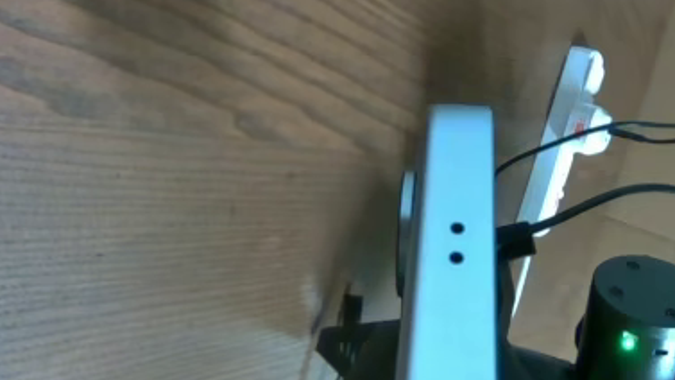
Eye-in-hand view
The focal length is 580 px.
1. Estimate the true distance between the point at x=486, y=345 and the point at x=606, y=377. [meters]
Around 0.226 m.
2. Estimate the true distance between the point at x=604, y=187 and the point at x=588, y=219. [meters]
Around 0.072 m.
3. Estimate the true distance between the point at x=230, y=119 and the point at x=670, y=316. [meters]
Around 0.220 m.
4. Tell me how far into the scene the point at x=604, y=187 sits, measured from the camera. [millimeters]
906 mm or so.
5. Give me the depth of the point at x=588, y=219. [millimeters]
About 878 mm.
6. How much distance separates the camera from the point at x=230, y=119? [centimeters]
It's roughly 27.6 cm from the lens.
